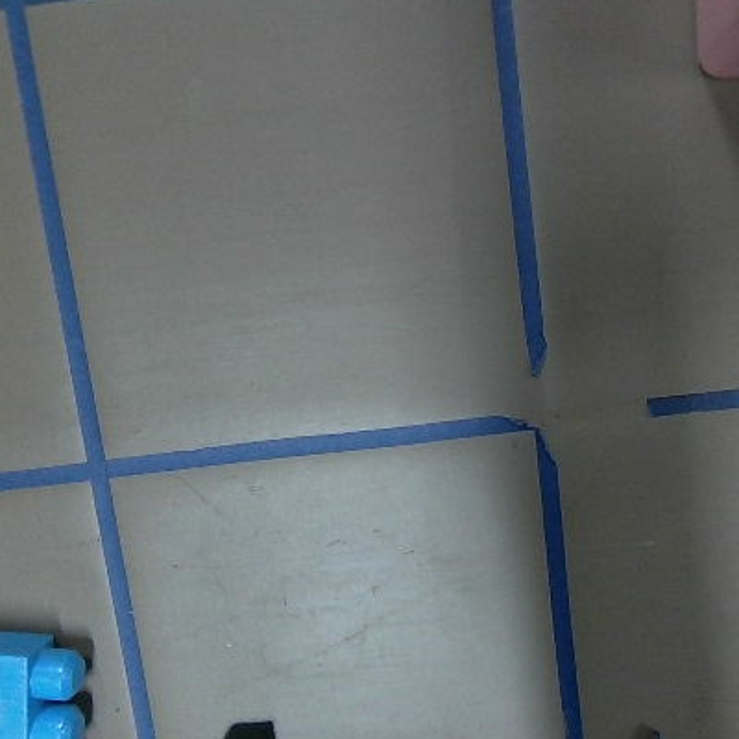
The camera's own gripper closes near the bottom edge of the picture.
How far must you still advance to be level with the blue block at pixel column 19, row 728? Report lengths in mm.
approximately 274 millimeters

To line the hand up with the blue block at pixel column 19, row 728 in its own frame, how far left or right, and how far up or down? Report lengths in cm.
25.6 centimeters to the left, 13.4 centimeters down

